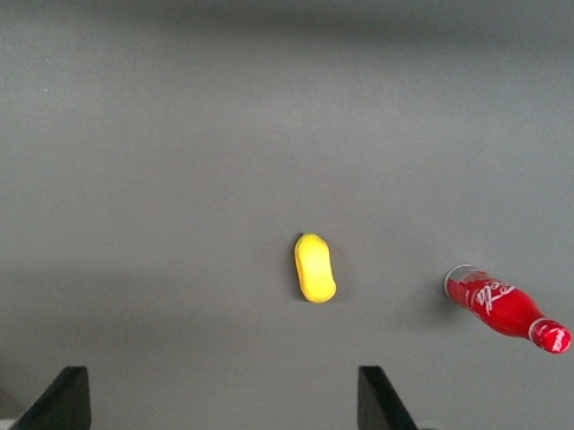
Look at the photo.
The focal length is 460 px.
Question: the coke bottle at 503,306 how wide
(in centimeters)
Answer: About 5.1 cm.

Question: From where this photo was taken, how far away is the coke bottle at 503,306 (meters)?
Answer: 0.473 m from the camera.

